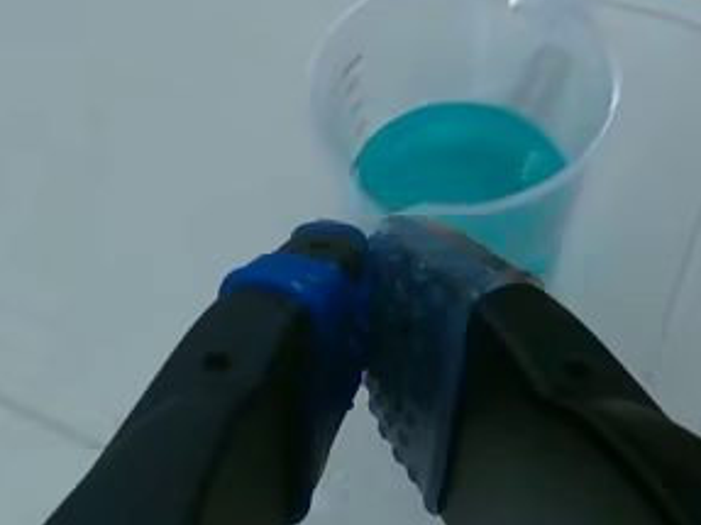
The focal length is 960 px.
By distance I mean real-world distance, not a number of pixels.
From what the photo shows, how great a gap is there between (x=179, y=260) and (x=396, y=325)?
268 mm

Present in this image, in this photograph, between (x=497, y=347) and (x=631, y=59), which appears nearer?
(x=497, y=347)

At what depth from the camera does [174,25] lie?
1.434ft

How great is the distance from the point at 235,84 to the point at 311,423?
323 mm

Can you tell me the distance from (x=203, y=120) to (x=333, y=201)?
0.235 ft

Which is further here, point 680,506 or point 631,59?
point 631,59

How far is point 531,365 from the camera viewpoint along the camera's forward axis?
0.305ft

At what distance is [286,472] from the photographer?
0.107 meters

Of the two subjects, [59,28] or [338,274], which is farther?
[59,28]

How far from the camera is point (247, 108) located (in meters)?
0.410

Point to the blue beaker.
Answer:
(465, 135)

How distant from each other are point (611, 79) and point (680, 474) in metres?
0.236

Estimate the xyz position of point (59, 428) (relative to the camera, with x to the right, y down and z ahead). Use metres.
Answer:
(-0.107, 0.061, 0.348)

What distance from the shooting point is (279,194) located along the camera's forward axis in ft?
1.271

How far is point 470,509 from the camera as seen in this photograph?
10.7 centimetres

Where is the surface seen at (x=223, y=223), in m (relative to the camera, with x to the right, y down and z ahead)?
(-0.051, -0.016, 0.383)

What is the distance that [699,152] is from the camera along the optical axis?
1.233 feet

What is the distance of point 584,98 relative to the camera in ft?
1.044
